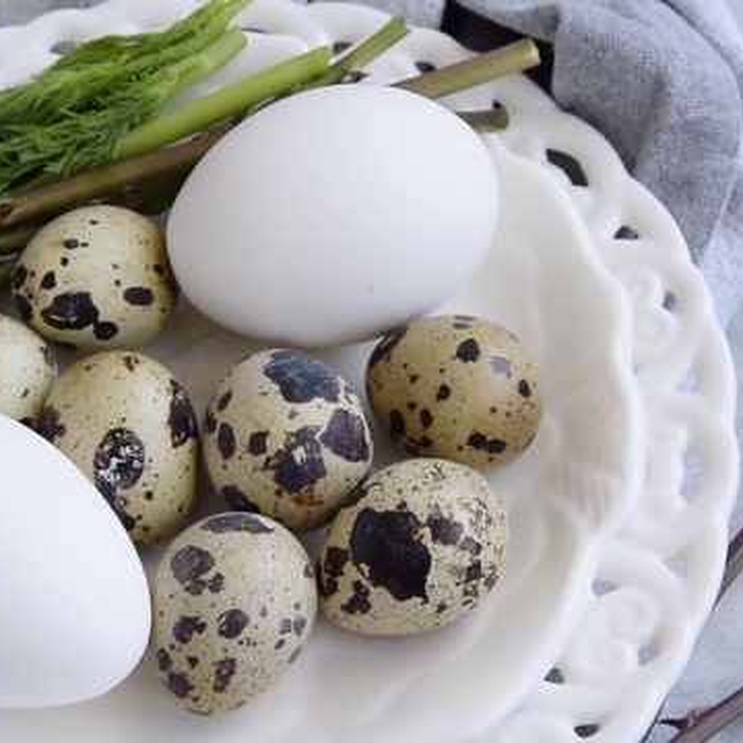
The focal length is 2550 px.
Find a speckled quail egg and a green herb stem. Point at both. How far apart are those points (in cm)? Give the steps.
Speckled quail egg: pixel (230, 609), depth ≈ 36.7 cm
Green herb stem: pixel (225, 102), depth ≈ 42.9 cm
Difference in the image plane ≈ 8.0 cm
Depth difference = 42.9 − 36.7 = 6.2 cm
Straight-line distance = √(difference in the image plane² + depth difference²) = √(8.0² + 6.2²) = 10.1 cm
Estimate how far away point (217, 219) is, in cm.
39.7
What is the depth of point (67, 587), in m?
0.363
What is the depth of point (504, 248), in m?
0.427
